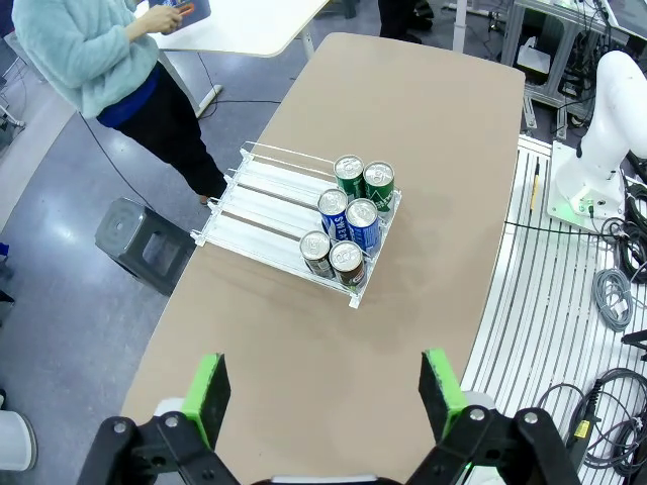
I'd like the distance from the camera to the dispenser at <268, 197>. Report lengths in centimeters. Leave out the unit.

77.7

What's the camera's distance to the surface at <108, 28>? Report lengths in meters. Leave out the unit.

0.793

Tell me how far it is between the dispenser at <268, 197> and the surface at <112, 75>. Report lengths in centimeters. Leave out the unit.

66.0

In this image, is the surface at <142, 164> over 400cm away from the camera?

no

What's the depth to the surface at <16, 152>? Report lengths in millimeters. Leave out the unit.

2581

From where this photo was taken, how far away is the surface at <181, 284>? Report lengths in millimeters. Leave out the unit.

734

